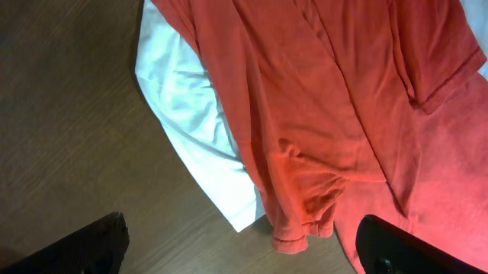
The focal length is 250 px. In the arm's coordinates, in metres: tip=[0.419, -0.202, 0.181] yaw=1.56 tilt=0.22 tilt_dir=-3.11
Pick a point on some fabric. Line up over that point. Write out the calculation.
Fabric: at (171, 74)
Going straight down, the gripper lands at: (244, 136)
Offset right in the image ≈ -0.076 m
Offset up in the image ≈ 0.062 m
Image right, in the arm's axes = (cos(yaw), sin(yaw)) = (cos(1.56), sin(1.56)) = (0.011, 1.000)
Image up, in the arm's axes = (-sin(yaw), cos(yaw)) = (-1.000, 0.011)
Move = offset right × image right + offset up × image up = -0.076 × (0.011, 1.000) + 0.062 × (-1.000, 0.011) = (-0.063, -0.075) m
Goal = tip + move = (0.419, -0.202) + (-0.063, -0.075) = (0.356, -0.277) m
Length of the move = √((-0.063)² + (-0.075)²) = 0.098 m
Lined up before moving (within 0.02 m)? 0.098 ≥ 0.02, so no
